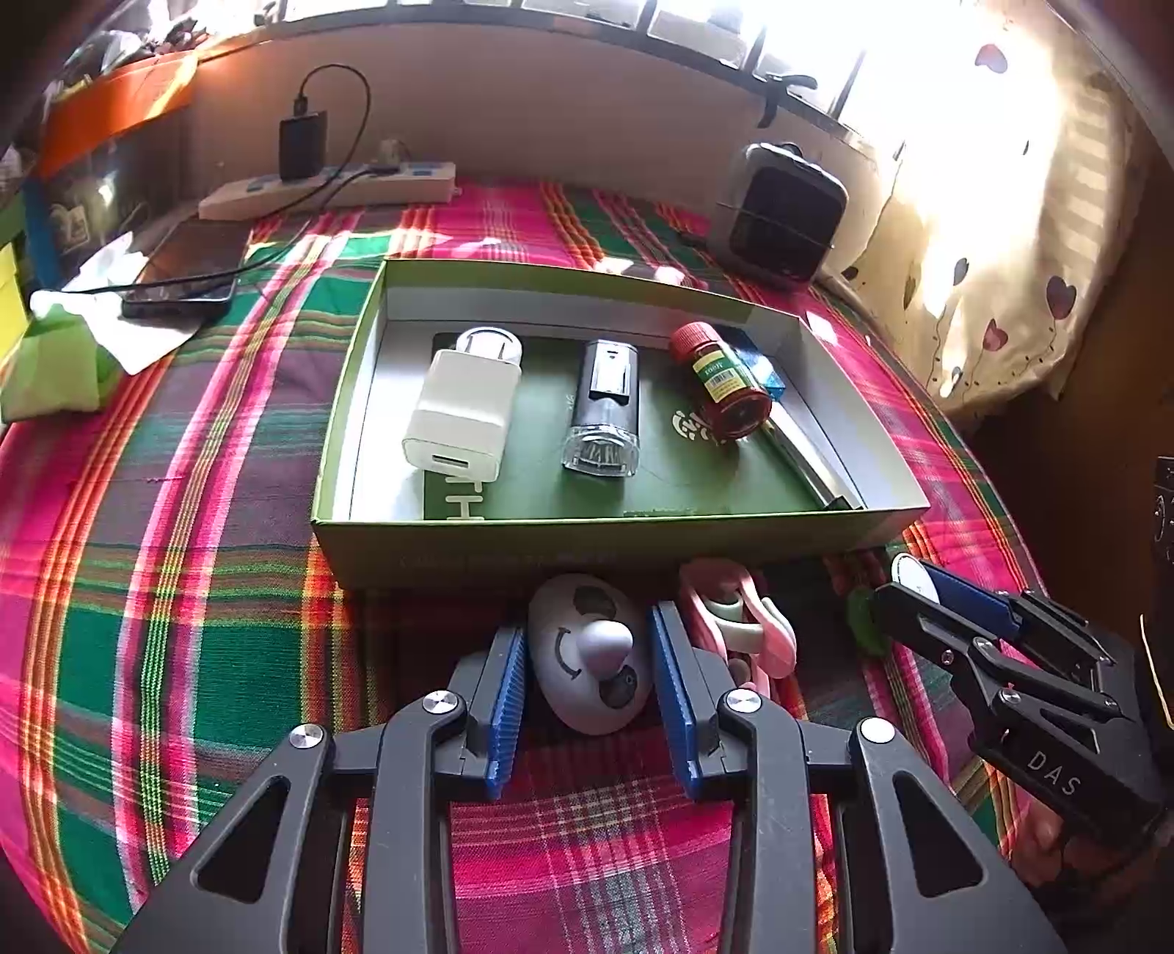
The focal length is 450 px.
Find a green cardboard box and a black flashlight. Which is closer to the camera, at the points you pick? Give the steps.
Green cardboard box: pixel (608, 533), depth: about 11.9 cm
Black flashlight: pixel (604, 408), depth: about 16.3 cm
Comparison: 11.9 < 16.3
Answer: green cardboard box
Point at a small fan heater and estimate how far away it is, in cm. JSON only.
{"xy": [786, 213], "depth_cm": 31.8}
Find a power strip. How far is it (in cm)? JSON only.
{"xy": [331, 187], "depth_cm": 28.0}
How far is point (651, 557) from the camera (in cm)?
13.6
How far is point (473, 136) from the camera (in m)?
0.372
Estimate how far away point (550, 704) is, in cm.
11.2
